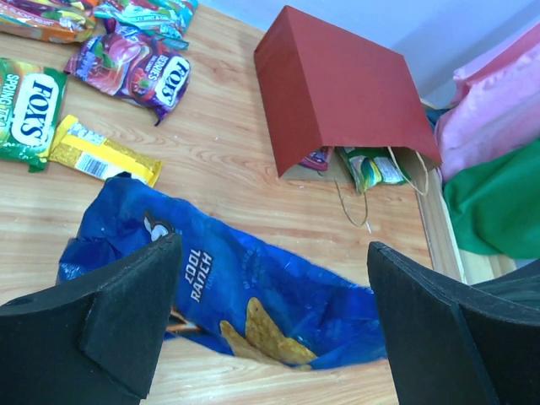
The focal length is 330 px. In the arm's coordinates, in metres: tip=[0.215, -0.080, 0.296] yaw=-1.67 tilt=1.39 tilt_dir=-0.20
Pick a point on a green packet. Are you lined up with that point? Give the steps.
Green packet: pixel (30, 88)
Where the gripper would land if lowered vertically: (147, 323)
Error right in the image ≈ -0.185 m
Error up in the image ≈ 0.234 m
Image right, in the arm's axes = (cos(yaw), sin(yaw)) = (cos(-1.67), sin(-1.67)) = (-0.099, -0.995)
Image up, in the arm's axes = (-sin(yaw), cos(yaw)) = (0.995, -0.099)
Move = error right × image right + error up × image up = -0.185 × (-0.099, -0.995) + 0.234 × (0.995, -0.099) = (0.251, 0.161) m
Goal = tip + move = (0.215, -0.080) + (0.251, 0.161) = (0.466, 0.081) m
Distance to move = √(0.251² + 0.161²) = 0.298 m
Lined up (within 0.02 m)? 0.298 ≥ 0.02, so no
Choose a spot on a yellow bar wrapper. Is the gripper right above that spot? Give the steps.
Yellow bar wrapper: pixel (79, 148)
Where the gripper would land if lowered vertically: (147, 323)
Error right in the image ≈ -0.120 m
Error up in the image ≈ 0.183 m
Image right, in the arm's axes = (cos(yaw), sin(yaw)) = (cos(-1.67), sin(-1.67)) = (-0.099, -0.995)
Image up, in the arm's axes = (-sin(yaw), cos(yaw)) = (0.995, -0.099)
Move = error right × image right + error up × image up = -0.120 × (-0.099, -0.995) + 0.183 × (0.995, -0.099) = (0.194, 0.101) m
Goal = tip + move = (0.215, -0.080) + (0.194, 0.101) = (0.409, 0.021) m
Distance to move = √(0.194² + 0.101²) = 0.219 m
Lined up (within 0.02 m)? 0.219 ≥ 0.02, so no
